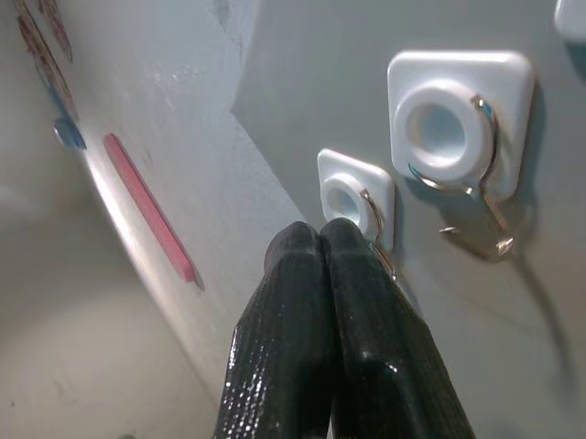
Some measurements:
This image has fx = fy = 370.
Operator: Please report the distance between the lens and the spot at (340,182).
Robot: 14.7 cm.
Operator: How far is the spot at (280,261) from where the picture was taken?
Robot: 7.3 cm.
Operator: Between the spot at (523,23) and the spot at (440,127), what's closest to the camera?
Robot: The spot at (523,23).
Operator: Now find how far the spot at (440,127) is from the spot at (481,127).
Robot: 1.3 cm.
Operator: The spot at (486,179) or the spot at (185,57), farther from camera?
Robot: The spot at (185,57).
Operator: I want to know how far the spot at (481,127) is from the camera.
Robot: 9.1 cm.
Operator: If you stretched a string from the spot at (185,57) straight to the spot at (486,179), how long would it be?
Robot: 20.6 cm.
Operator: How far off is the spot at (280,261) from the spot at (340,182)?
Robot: 8.1 cm.
